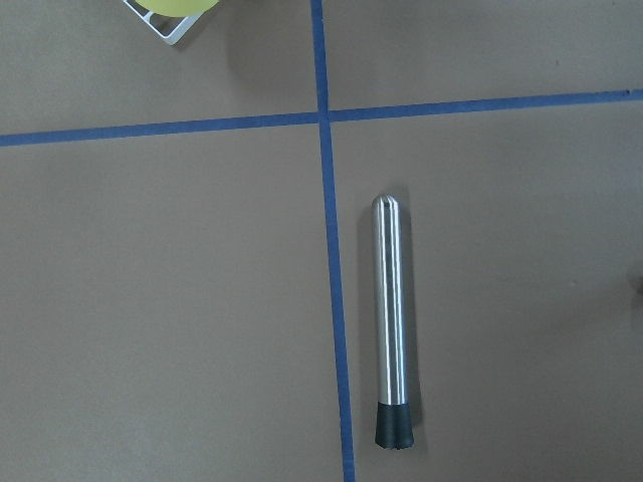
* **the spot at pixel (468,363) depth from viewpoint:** 40.6 centimetres
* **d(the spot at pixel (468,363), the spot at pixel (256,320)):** 18.8 centimetres
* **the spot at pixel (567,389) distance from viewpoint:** 40.5 centimetres
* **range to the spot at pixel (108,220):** 41.0 centimetres
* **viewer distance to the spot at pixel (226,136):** 40.8 centimetres
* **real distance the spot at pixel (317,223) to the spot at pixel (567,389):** 26.0 centimetres
